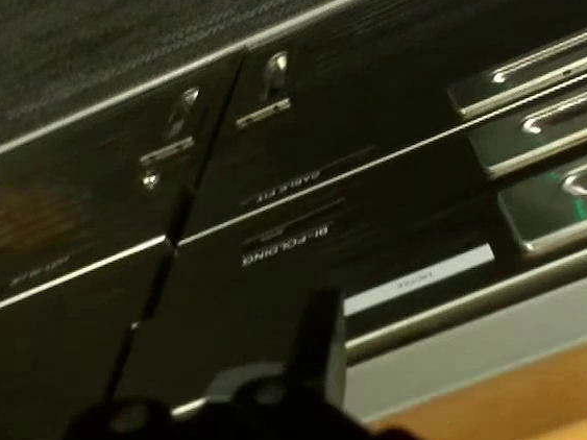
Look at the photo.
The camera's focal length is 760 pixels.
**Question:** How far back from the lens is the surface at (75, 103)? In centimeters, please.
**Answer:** Roughly 121.7 cm.

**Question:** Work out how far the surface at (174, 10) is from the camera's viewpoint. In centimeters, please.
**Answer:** Roughly 114.9 cm.

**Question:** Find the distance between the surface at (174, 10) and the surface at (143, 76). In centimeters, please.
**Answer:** Roughly 10.9 cm.

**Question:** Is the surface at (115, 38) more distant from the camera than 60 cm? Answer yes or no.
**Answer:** Yes.

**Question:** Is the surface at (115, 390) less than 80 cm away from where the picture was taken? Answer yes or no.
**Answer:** Yes.

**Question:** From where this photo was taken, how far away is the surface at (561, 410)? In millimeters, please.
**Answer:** Roughly 222 mm.

